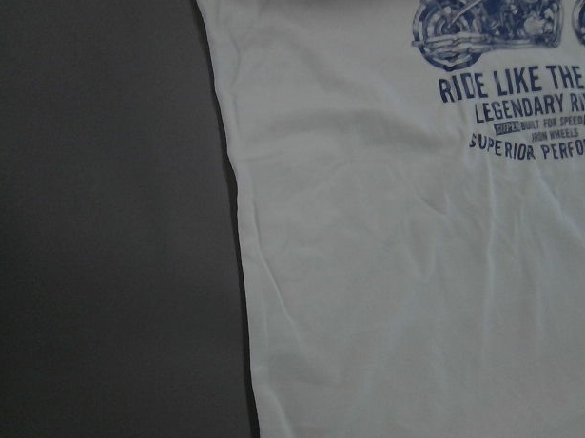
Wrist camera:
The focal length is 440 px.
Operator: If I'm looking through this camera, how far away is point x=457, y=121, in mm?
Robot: 274 millimeters
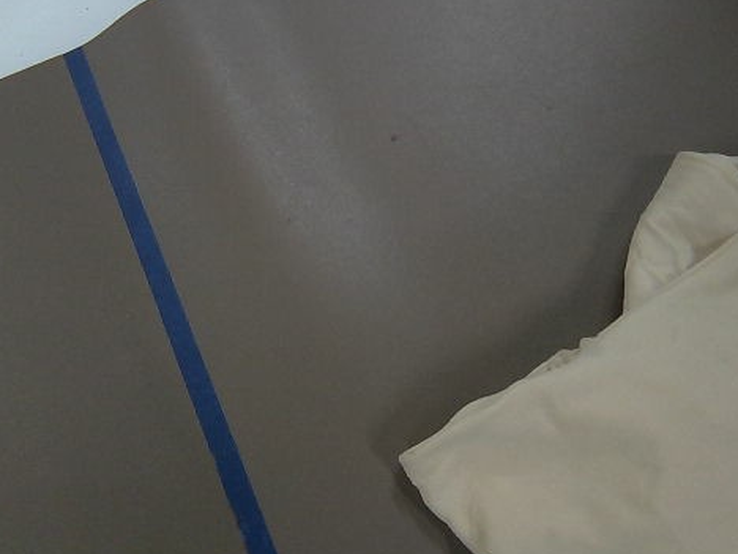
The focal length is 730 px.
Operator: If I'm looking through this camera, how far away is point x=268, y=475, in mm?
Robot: 287 millimeters
